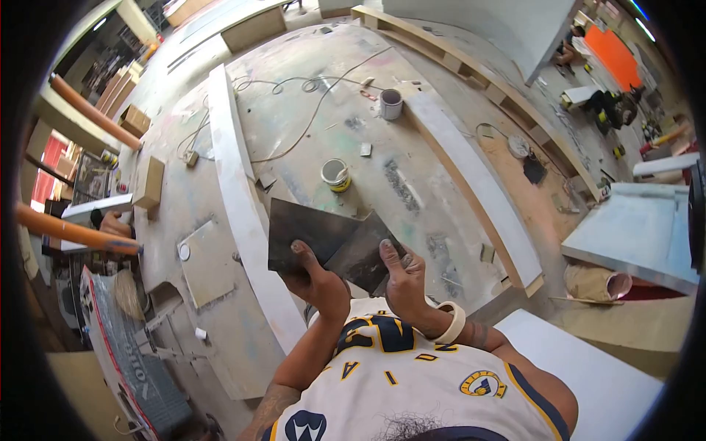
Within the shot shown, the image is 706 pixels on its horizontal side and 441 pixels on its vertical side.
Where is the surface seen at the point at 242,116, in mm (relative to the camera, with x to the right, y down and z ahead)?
(-1053, -891, 1641)

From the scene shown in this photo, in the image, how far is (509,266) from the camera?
47.79 inches

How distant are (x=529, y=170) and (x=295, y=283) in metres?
1.97

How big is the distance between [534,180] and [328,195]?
5.461 ft

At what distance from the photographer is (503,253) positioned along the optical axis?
4.067 feet

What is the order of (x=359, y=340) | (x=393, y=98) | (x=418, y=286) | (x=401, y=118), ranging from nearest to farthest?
(x=418, y=286) < (x=359, y=340) < (x=393, y=98) < (x=401, y=118)

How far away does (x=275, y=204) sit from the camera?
0.907 feet

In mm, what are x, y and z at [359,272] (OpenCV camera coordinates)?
(-4, 83, 334)

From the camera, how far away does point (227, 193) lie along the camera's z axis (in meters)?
1.16

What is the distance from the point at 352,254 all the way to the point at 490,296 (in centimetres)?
135.7

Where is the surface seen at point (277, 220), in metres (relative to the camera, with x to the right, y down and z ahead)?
(-0.111, 0.005, 0.281)

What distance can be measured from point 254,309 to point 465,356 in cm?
138.6

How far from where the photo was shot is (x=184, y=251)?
1.40 meters

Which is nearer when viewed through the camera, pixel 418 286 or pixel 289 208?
pixel 289 208

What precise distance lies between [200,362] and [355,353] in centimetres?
187.2

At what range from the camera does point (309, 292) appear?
29.8 centimetres

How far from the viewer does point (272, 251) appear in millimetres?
285

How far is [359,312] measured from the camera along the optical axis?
1.720ft

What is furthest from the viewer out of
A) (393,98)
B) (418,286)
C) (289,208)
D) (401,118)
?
(401,118)

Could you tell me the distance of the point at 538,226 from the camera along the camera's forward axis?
4.637 feet

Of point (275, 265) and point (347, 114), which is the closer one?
point (275, 265)

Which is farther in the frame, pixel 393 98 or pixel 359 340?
pixel 393 98

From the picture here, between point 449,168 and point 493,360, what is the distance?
4.368ft
